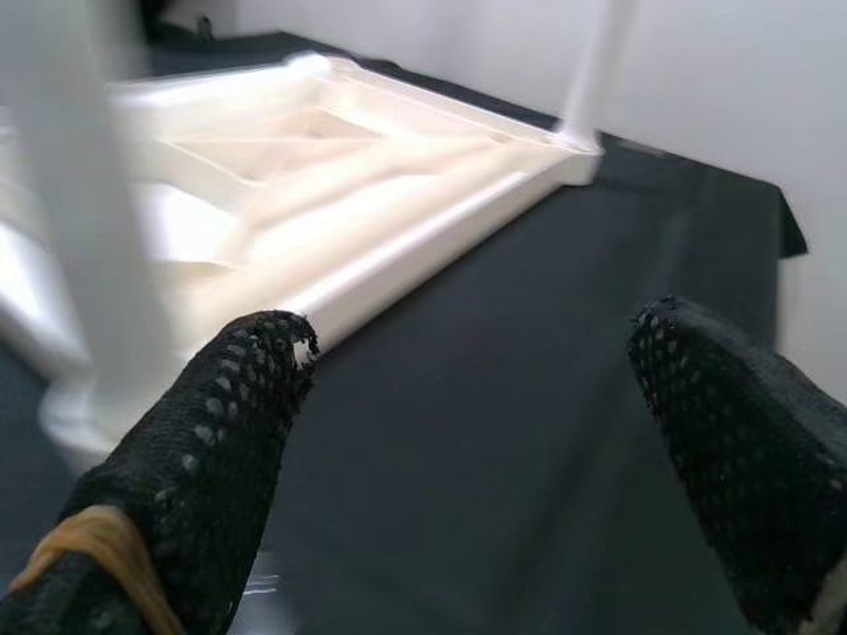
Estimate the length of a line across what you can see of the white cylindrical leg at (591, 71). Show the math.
Real span ≈ 3.9 cm
Endpoints: (577, 68), (613, 77)
Span in pixels = √((613 - 577)² + (77 - 68)²) = 37 px
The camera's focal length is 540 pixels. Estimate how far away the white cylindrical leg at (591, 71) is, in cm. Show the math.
Distance from the camera = focal length × real span / span in pixels = 540 × 3.9 / 37 = 56.9 cm
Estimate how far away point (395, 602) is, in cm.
20.0
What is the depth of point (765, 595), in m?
0.07
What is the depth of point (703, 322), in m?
0.08
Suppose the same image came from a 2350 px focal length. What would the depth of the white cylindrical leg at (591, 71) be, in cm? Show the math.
Distance from the camera = focal length × real span / span in pixels = 2350 × 3.9 / 37 = 247.7 cm
